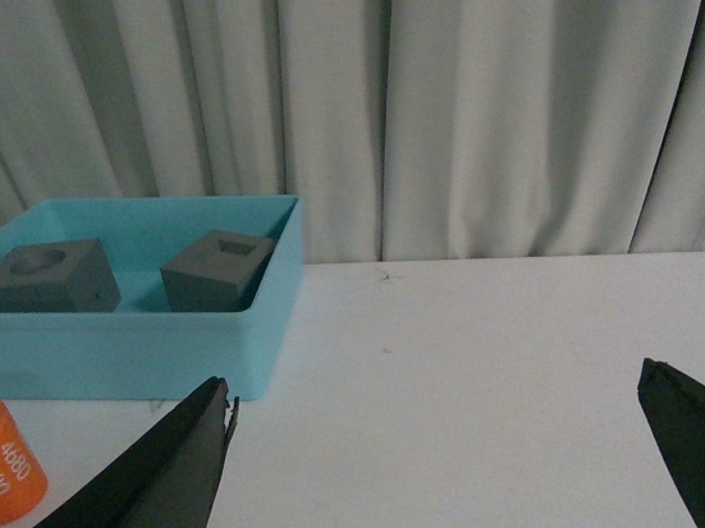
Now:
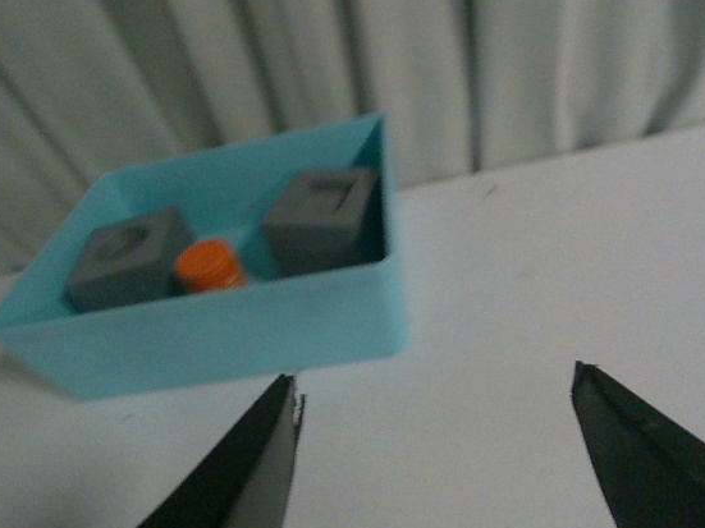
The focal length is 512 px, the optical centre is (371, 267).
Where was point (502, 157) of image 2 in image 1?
[403, 253]
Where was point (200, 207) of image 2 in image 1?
[125, 246]
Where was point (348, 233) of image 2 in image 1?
[233, 287]
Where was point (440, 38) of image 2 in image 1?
[356, 144]
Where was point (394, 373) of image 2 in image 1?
[248, 418]
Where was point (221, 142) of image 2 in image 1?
[156, 196]
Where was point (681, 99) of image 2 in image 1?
[556, 231]
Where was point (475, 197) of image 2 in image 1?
[370, 281]
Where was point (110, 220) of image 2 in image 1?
[37, 241]
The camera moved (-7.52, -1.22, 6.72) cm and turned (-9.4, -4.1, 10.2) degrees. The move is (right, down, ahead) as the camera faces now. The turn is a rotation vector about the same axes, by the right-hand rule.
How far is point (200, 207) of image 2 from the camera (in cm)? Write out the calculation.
In image 1: (125, 246)
Lens distortion: small
With the camera's turn undone = (125, 246) rotated by (9.4, 4.1, -10.2) degrees = (158, 203)
Shift in x = 158 - 200 = -42 px
Pixels from centre = 158 - 371 = -213 px
Depth = (focal length * move right - pixels from centre * move ahead) / shift = (512 * (-7.52) - (-213) * 6.72) / (-42) = (-3850.24 - (-1431.36)) / (-42) = -2418.88 / (-42) = 57.6 cm
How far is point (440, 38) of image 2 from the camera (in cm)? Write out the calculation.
In image 1: (356, 144)
Lens distortion: small
With the camera's turn undone = (356, 144) rotated by (9.4, 4.1, -10.2) degrees = (362, 53)
Shift in x = 362 - 440 = -78 px
Pixels from centre = 362 - 371 = -9 px
Depth = (focal length * move right - pixels from centre * move ahead) / shift = (512 * (-7.52) - (-9) * 6.72) / (-78) = (-3850.24 - (-60.48)) / (-78) = -3789.76 / (-78) = 48.6 cm
